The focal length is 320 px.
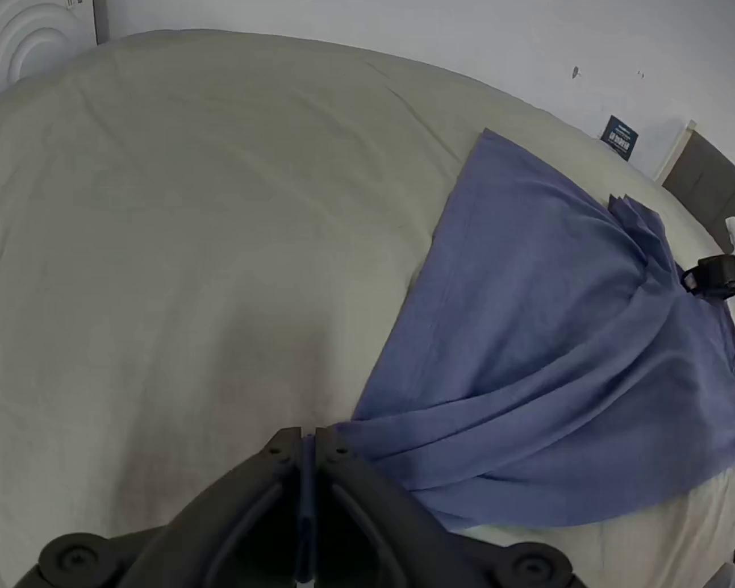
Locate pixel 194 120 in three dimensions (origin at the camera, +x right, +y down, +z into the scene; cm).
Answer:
(-15.3, -16.4, 23.9)

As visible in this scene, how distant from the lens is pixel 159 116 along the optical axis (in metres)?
0.24

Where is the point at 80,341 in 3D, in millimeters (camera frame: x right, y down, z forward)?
(-133, 22, 108)

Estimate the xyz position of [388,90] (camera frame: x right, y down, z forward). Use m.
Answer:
(0.042, -0.294, 0.411)

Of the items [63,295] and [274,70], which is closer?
[63,295]

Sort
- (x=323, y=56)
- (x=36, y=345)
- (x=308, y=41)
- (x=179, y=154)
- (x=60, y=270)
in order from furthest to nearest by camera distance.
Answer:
(x=308, y=41), (x=323, y=56), (x=179, y=154), (x=60, y=270), (x=36, y=345)

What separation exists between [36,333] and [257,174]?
17.1 centimetres

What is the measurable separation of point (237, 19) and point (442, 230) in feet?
3.35

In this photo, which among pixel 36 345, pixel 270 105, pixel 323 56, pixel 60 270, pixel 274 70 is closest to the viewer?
pixel 36 345

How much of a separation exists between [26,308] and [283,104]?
0.30 m

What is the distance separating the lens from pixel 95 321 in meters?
0.12

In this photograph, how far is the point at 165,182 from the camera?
0.18 meters

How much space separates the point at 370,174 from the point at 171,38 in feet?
2.63

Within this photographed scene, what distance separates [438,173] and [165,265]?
0.22m

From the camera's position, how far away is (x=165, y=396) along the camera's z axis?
0.11 meters

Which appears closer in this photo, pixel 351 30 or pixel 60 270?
pixel 60 270

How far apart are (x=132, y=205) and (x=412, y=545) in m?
0.22

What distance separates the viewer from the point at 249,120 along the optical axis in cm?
25.4

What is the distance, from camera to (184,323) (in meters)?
0.13

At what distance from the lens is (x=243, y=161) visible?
0.21 metres

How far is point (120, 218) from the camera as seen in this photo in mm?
152

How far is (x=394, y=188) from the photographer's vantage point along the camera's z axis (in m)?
0.23

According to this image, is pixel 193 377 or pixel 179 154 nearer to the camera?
pixel 193 377
